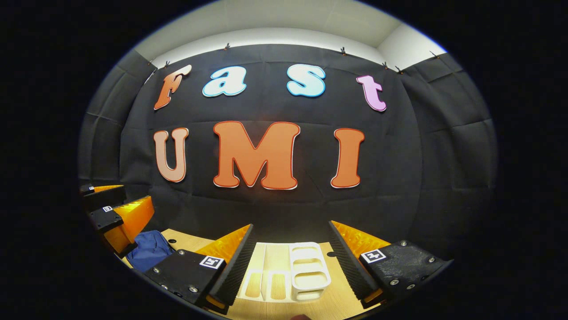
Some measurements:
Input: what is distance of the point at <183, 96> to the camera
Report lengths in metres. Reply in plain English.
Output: Roughly 0.499 metres.
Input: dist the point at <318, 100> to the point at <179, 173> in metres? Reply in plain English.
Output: roughly 0.762 metres
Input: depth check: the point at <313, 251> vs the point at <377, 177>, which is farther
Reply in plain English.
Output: the point at <377, 177>
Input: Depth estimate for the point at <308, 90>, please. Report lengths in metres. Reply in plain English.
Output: The point at <308, 90> sits about 0.566 metres away.
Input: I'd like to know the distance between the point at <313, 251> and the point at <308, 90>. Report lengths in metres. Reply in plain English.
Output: 0.733 metres
